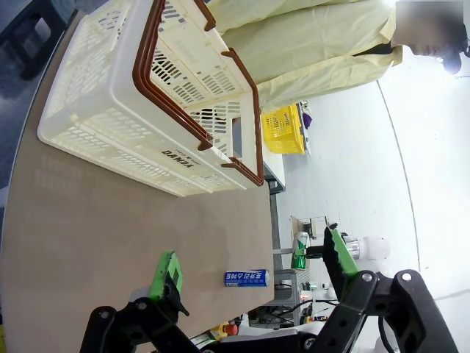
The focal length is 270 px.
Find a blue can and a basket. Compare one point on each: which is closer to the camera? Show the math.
Blue can: pixel (253, 277), depth ~ 73.5 cm
Basket: pixel (150, 95), depth ~ 23.9 cm
Comparison: 23.9 < 73.5
Closer to the camera: basket
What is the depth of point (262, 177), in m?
0.546
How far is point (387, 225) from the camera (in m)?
3.781
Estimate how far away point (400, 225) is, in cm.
366.5
